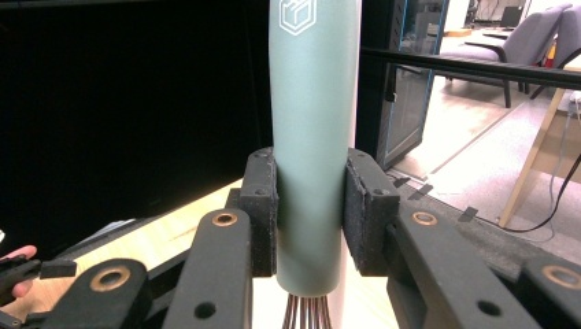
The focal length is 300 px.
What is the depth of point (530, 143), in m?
2.104
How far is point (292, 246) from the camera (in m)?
0.096
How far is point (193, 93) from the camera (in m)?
1.192
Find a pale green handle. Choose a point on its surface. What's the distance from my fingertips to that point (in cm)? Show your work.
Where the fingertips would meet: at (313, 181), depth ~ 11.2 cm
Pale green handle: at (313, 37), depth ~ 7.7 cm
Ahead = object depth - fingertip depth = 7.7 - 11.2 = -3.5 cm
Right of the fingertips ~ -0.3 cm
Down from the fingertips ~ -3.9 cm
Straight-line distance = sqrt(ahead**2 + right**2 + down**2) = sqrt((-3.5)**2 + (-0.3)**2 + (-3.9)**2) = 5.2 cm
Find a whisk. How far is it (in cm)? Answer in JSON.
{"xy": [307, 310], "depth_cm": 10.2}
